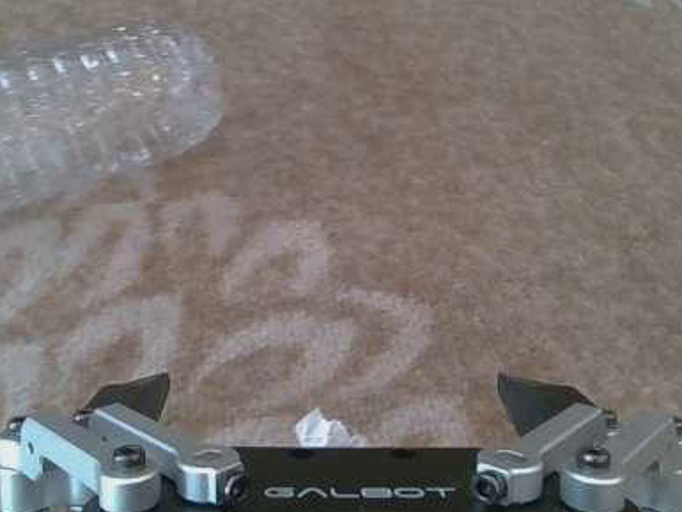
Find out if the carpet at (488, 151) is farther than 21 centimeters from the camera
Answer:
Yes.
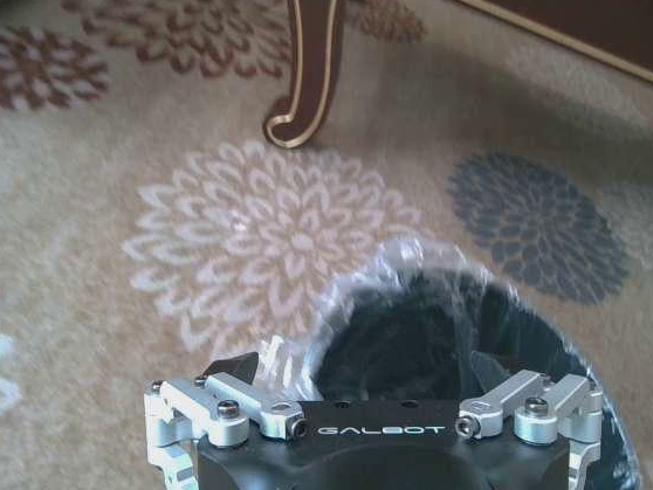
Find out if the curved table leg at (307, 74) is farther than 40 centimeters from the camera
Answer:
Yes.
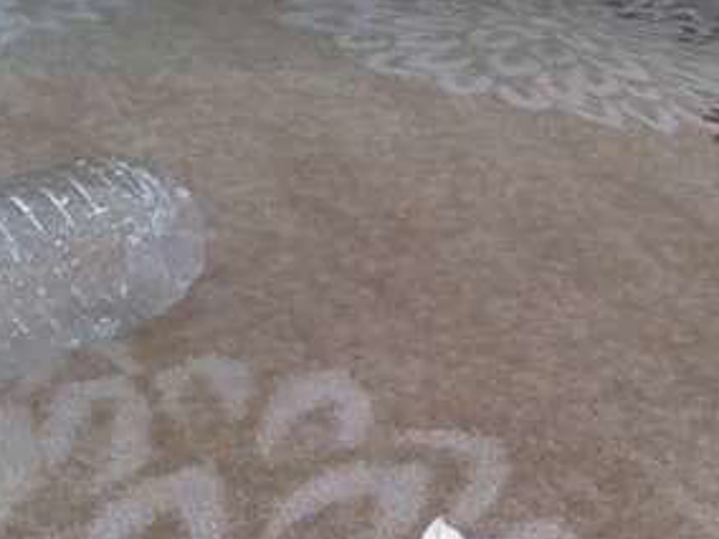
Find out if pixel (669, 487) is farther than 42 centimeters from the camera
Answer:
No.
